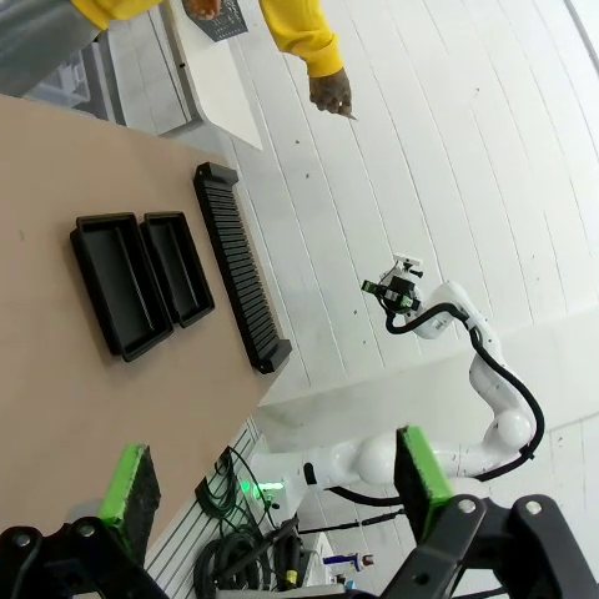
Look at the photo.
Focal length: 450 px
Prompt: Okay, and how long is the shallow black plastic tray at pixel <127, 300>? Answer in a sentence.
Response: Taking its longest dimension, the shallow black plastic tray at pixel <127, 300> measures about 0.19 metres.

